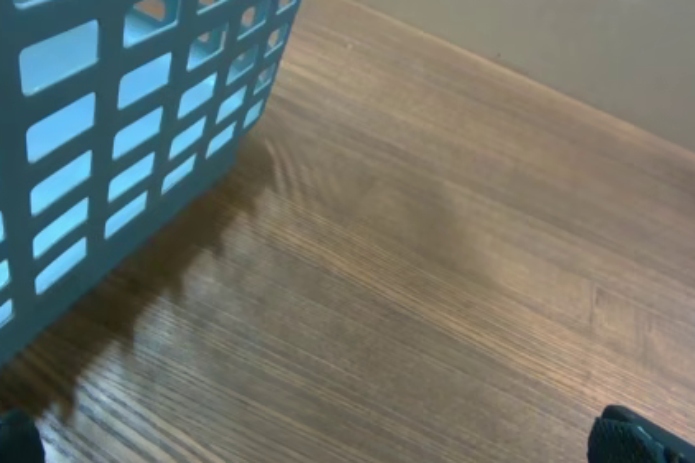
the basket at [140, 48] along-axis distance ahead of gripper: 102 millimeters.
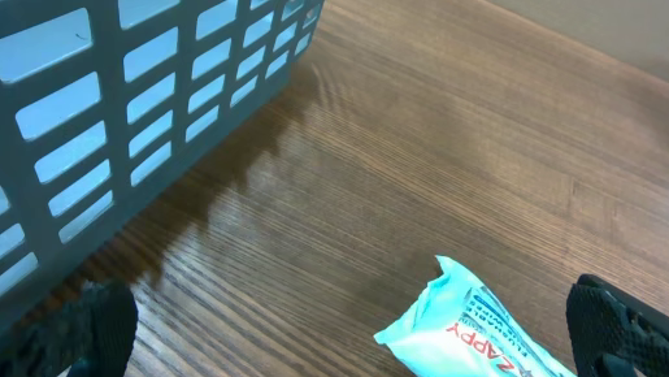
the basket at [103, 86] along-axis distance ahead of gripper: 64 millimeters.
